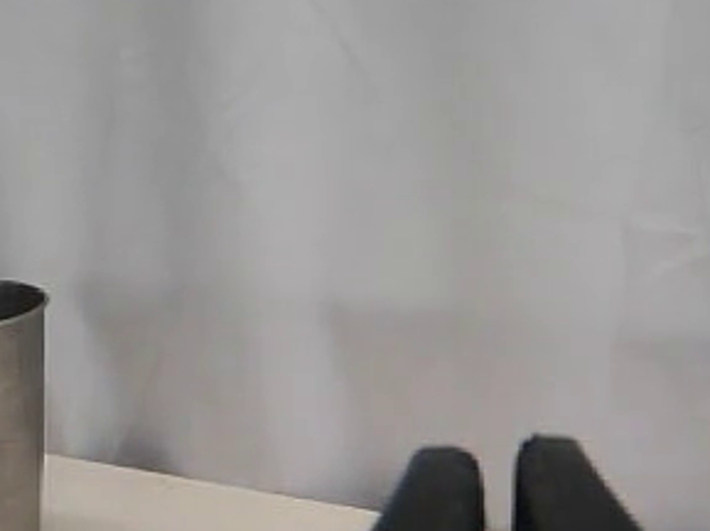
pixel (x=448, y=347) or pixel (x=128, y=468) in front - Pixel (x=448, y=347).
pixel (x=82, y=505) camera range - 0.785 m.
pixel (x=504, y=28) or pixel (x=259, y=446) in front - Pixel (x=504, y=28).
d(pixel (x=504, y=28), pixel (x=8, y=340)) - 0.317 m.
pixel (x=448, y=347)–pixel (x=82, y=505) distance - 0.254 m.
